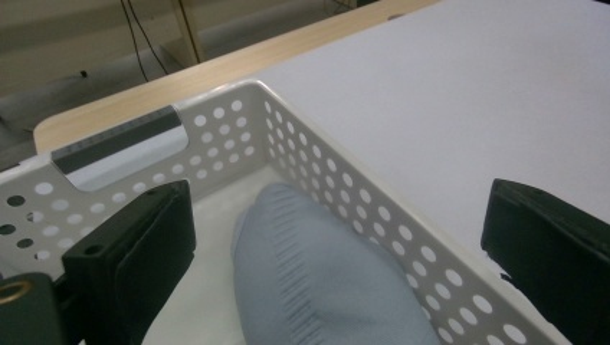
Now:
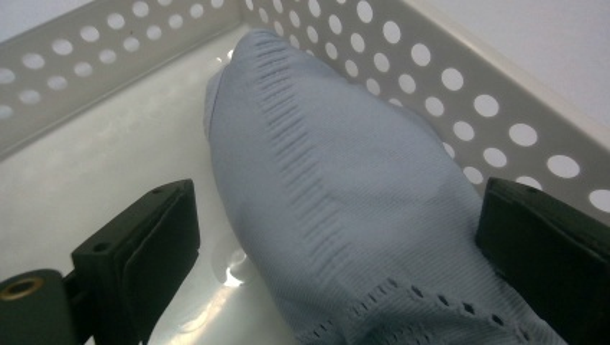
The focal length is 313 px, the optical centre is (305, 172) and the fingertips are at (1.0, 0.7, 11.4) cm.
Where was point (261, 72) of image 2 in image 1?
[275, 215]
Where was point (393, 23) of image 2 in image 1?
[365, 191]
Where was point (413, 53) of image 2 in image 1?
[379, 211]
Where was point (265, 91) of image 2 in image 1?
[276, 230]
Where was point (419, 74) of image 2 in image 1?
[385, 224]
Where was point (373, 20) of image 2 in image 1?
[353, 186]
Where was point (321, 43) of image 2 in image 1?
[321, 190]
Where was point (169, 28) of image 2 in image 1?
[212, 170]
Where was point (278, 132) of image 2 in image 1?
[282, 263]
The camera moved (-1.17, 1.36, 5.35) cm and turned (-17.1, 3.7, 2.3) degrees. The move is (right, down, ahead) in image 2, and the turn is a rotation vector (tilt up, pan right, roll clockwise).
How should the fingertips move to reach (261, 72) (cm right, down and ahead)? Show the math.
In image 1: (275, 215)
Lens distortion: small
With the camera's turn undone = (275, 215) rotated by (17.1, -3.7, -2.3) degrees = (254, 122)
Disparity in y = 122 - 72 = 50 px
Pixels from centre = 122 - 172 = -50 px
Depth = (focal length · move down - pixels from centre · move ahead) / disparity = (313 · 1.36 - (-50) · 5.35) / 50 = (425.68 - (-267.5)) / 50 = 693.18 / 50 = 13.9 cm
Right of the camera = (x - centre x) · depth / focal length = (261 - 305) · 13.9 / 313 = -2.0 cm
Down from the camera = (y - centre y) · depth / focal length = (72 - 172) · 13.9 / 313 = -4.4 cm
From the fingertips = (right, down, depth) - fingertips = (-2.0, -4.4, 13.9) - (1.0, 0.7, 11.4) = (-3.0, -5.1, 2.5) cm
Would closing now pinch that exact spot? no
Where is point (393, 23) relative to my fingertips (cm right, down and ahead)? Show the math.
In image 1: (365, 191)
Lens distortion: small
With the camera's turn undone = (365, 191) rotated by (17.1, -3.7, -2.3) degrees = (344, 94)
Disparity in y = 94 - 23 = 71 px
Pixels from centre = 94 - 172 = -78 px
Depth = (focal length · move down - pixels from centre · move ahead) / disparity = (313 · 1.36 - (-78) · 5.35) / 71 = (425.68 - (-417.3)) / 71 = 842.98 / 71 = 11.9 cm
Right of the camera = (x - centre x) · depth / focal length = (393 - 305) · 11.9 / 313 = 3.3 cm
Down from the camera = (y - centre y) · depth / focal length = (23 - 172) · 11.9 / 313 = -5.7 cm
From the fingertips = (right, down, depth) - fingertips = (3.3, -5.7, 11.9) - (1.0, 0.7, 11.4) = (2.3, -6.4, 0.5) cm
Would closing now pinch that exact spot? no
